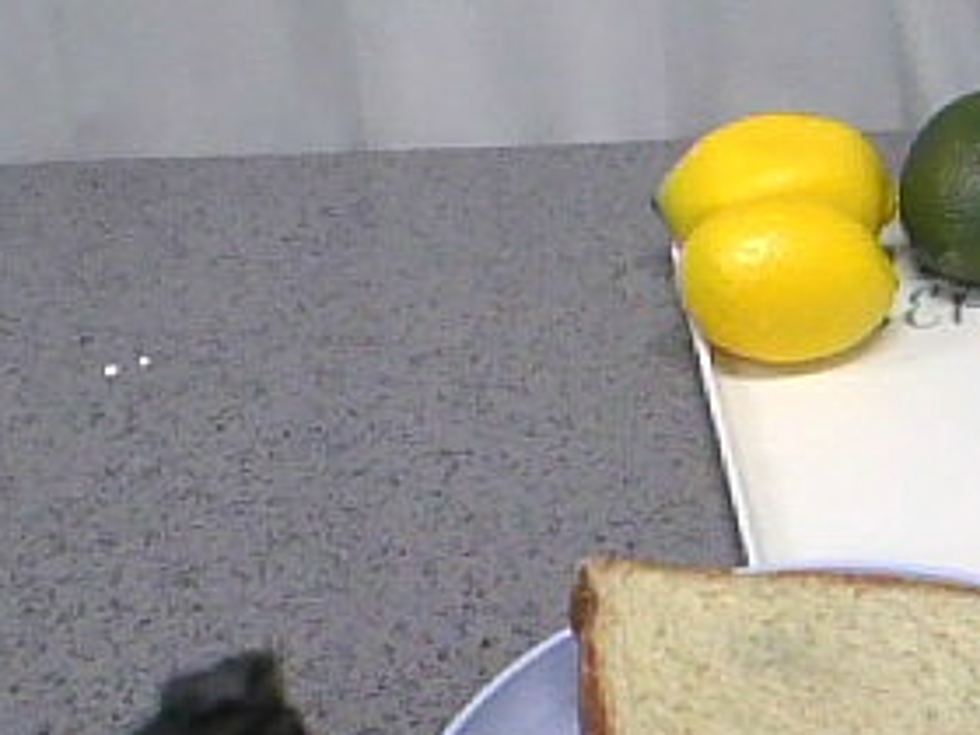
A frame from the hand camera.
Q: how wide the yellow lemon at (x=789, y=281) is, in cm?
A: Roughly 7.5 cm
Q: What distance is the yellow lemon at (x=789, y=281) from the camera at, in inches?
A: Roughly 23.0 in
